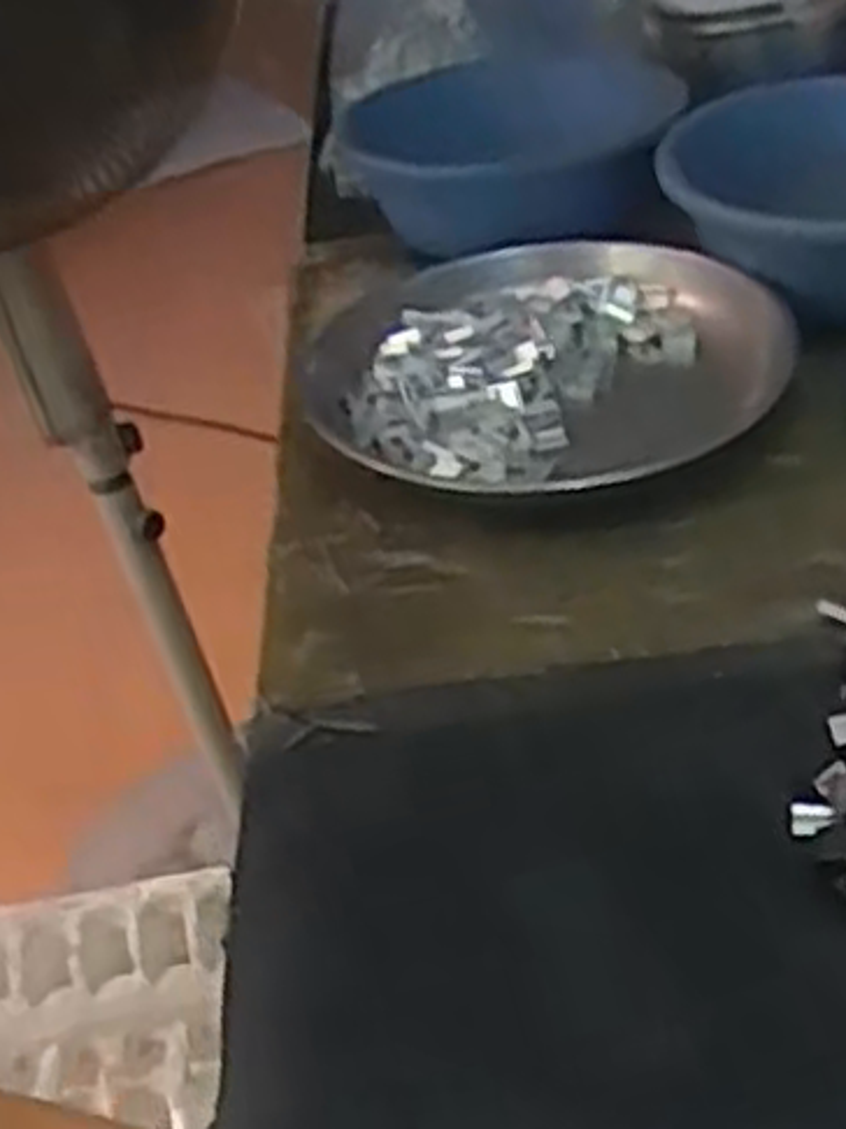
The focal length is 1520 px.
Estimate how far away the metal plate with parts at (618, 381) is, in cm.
72.0
